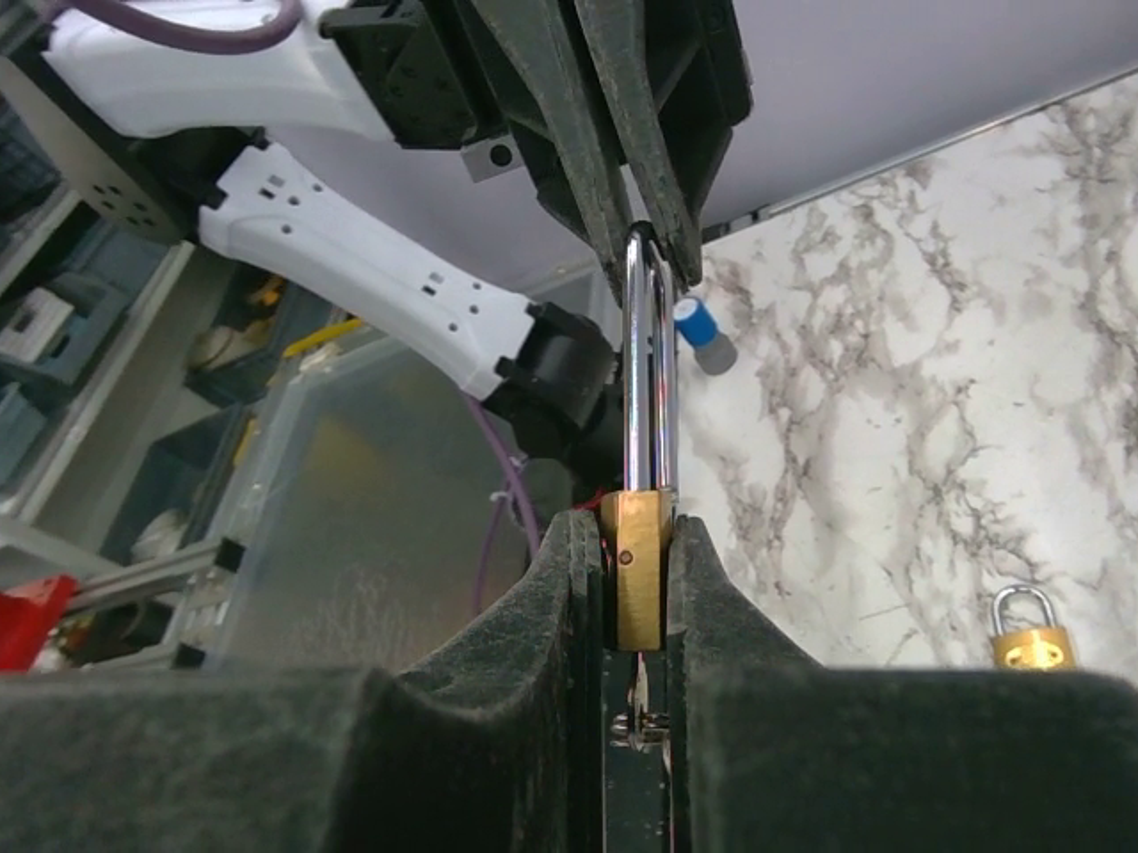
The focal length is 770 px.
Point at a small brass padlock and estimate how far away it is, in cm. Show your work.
Pixel: (1035, 647)
Endpoints: (993, 630), (1057, 624)
Apparent size = √((1057 − 993)² + (630 − 624)²) = 64 px
Real size ≈ 3.2 cm
Depth = focal length × real size / apparent size = 770 × 3.2 / 64 = 38.5 cm
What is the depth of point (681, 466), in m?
0.589
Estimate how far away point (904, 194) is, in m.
0.638
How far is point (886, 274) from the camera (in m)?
0.598
